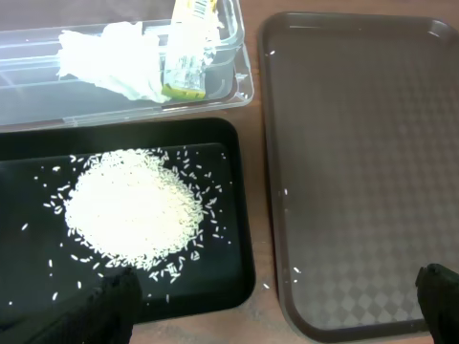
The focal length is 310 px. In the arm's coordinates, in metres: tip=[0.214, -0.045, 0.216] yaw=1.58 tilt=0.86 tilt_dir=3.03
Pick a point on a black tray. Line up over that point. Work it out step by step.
Black tray: pixel (241, 212)
Where the gripper would land: (244, 294)
Offset right in the picture ≈ -0.006 m
Offset up in the picture ≈ 0.079 m
Picture right, in the arm's axes = (cos(yaw), sin(yaw)) = (cos(1.58), sin(1.58)) = (-0.009, 1.000)
Picture up, in the arm's axes = (-sin(yaw), cos(yaw)) = (-1.000, -0.009)
Move = offset right · picture right + offset up · picture up = -0.006 · (-0.009, 1.000) + 0.079 · (-1.000, -0.009) = (-0.079, -0.007) m
Goal = tip + move = (0.214, -0.045) + (-0.079, -0.007) = (0.135, -0.052) m
Length of the move = √((-0.079)² + (-0.007)²) = 0.079 m
Lined up to begin with (within 0.02 m)? 0.079 ≥ 0.02, so no
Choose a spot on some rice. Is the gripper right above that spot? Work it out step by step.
Rice: pixel (137, 220)
Where the gripper would land: (244, 294)
Offset right in the picture ≈ -0.111 m
Offset up in the picture ≈ 0.069 m
Picture right, in the arm's axes = (cos(yaw), sin(yaw)) = (cos(1.58), sin(1.58)) = (-0.009, 1.000)
Picture up, in the arm's axes = (-sin(yaw), cos(yaw)) = (-1.000, -0.009)
Move = offset right · picture right + offset up · picture up = -0.111 · (-0.009, 1.000) + 0.069 · (-1.000, -0.009) = (-0.068, -0.112) m
Goal = tip + move = (0.214, -0.045) + (-0.068, -0.112) = (0.146, -0.157) m
Length of the move = √((-0.068)² + (-0.112)²) = 0.131 m
Lined up (within 0.02 m)? 0.131 ≥ 0.02, so no
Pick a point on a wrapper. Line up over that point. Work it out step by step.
Wrapper: pixel (187, 48)
Where the gripper would land: (244, 294)
Offset right in the picture ≈ -0.072 m
Offset up in the picture ≈ 0.233 m
Picture right, in the arm's axes = (cos(yaw), sin(yaw)) = (cos(1.58), sin(1.58)) = (-0.009, 1.000)
Picture up, in the arm's axes = (-sin(yaw), cos(yaw)) = (-1.000, -0.009)
Move = offset right · picture right + offset up · picture up = -0.072 · (-0.009, 1.000) + 0.233 · (-1.000, -0.009) = (-0.232, -0.074) m
Goal = tip + move = (0.214, -0.045) + (-0.232, -0.074) = (-0.018, -0.119) m
Length of the move = √((-0.232)² + (-0.074)²) = 0.244 m
Lined up to begin with (within 0.02 m)? 0.244 ≥ 0.02, so no
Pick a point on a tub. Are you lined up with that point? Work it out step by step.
Tub: pixel (8, 105)
Where the gripper would land: (244, 294)
Offset right in the picture ≈ -0.271 m
Offset up in the picture ≈ 0.192 m
Picture right, in the arm's axes = (cos(yaw), sin(yaw)) = (cos(1.58), sin(1.58)) = (-0.009, 1.000)
Picture up, in the arm's axes = (-sin(yaw), cos(yaw)) = (-1.000, -0.009)
Move = offset right · picture right + offset up · picture up = -0.271 · (-0.009, 1.000) + 0.192 · (-1.000, -0.009) = (-0.190, -0.273) m
Goal = tip + move = (0.214, -0.045) + (-0.190, -0.273) = (0.024, -0.318) m
Length of the move = √((-0.190)² + (-0.273)²) = 0.333 m
Lined up (within 0.02 m)? 0.333 ≥ 0.02, so no
